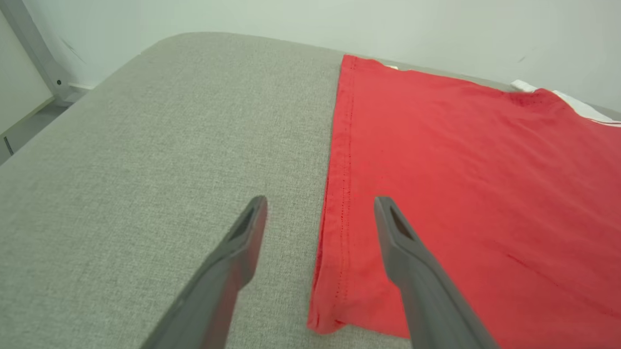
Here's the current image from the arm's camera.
The camera is separated from the garment at pixel [491, 205] by 206 mm.
The distance from the camera to the spot at [208, 174] is 208 mm.
Of the spot at [216, 4] and the spot at [76, 78], the one nearer the lens is the spot at [216, 4].
The segment joining the spot at [76, 78] and the garment at pixel [491, 205] has a length of 947 mm.
For the spot at [210, 12] versus the spot at [176, 218], closer to the camera is the spot at [176, 218].
